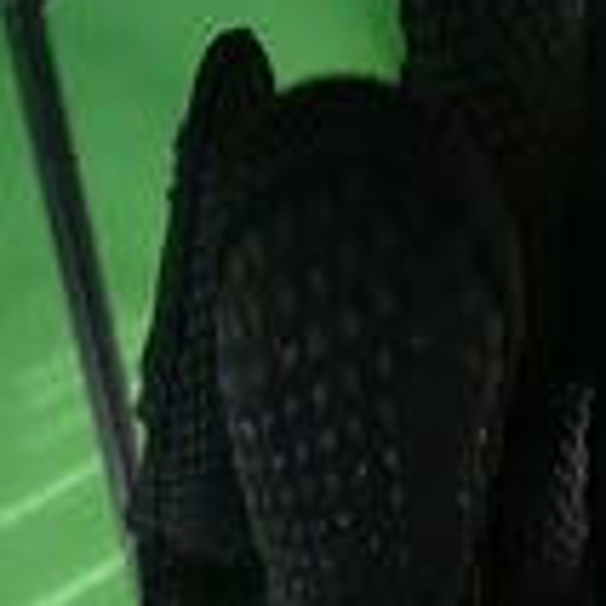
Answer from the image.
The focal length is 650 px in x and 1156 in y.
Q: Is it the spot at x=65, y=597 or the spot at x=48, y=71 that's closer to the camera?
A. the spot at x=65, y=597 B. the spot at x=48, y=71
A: B
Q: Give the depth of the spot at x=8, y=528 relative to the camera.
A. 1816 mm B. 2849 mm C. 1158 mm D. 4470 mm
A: C
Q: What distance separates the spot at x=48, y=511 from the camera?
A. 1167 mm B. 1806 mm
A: A
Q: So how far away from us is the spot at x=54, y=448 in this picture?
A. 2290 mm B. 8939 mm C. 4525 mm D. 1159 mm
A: D
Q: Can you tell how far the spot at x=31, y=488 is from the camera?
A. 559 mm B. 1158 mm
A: B
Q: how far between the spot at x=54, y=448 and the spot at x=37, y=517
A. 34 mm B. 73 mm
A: B
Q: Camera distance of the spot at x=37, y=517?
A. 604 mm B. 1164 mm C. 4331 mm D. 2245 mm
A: B
